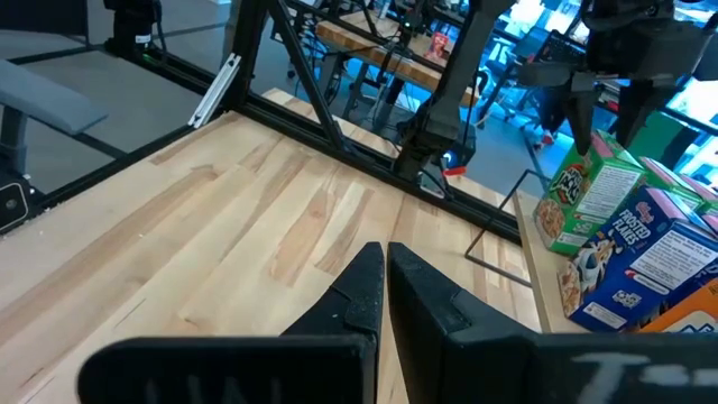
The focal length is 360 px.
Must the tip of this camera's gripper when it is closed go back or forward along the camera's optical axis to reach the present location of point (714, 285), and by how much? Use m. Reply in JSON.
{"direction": "forward", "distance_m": 0.117}

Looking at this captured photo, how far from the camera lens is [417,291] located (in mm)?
74

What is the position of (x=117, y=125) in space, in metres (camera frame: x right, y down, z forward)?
(-0.392, -0.123, 0.588)

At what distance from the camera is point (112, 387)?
0.115 feet

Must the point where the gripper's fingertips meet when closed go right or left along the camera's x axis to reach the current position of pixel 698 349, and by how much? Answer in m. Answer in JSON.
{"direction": "right", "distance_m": 0.023}

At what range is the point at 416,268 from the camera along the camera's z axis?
0.086 metres

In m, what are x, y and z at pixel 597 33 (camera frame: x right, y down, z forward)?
(0.238, -0.167, 0.358)

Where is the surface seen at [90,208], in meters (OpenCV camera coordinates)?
(-0.310, 0.008, 0.418)

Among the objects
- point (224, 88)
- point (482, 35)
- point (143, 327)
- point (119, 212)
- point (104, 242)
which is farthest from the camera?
point (224, 88)

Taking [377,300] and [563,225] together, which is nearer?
[377,300]

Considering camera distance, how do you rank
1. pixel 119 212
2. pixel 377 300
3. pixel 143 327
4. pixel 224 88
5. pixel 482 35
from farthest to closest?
pixel 224 88
pixel 482 35
pixel 119 212
pixel 143 327
pixel 377 300

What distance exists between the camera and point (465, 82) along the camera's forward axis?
608 mm

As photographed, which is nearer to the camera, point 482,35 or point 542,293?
point 542,293

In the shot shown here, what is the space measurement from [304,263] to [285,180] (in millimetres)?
183

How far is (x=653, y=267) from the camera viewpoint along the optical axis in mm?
286

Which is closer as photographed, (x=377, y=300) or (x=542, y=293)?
(x=377, y=300)

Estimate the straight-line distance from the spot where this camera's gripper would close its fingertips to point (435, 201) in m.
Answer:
0.624

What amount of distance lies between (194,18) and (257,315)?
13.640 feet

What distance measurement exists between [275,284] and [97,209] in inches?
8.85

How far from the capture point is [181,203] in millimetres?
477

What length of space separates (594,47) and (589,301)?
24.8cm

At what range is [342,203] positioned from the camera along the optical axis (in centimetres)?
61.5

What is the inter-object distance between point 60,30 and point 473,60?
11.367ft

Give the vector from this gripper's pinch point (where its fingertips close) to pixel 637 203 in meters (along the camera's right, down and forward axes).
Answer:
(0.236, -0.016, 0.209)

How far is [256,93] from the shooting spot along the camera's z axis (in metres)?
0.768

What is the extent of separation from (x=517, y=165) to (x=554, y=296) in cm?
351.1

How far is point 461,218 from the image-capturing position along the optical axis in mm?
717
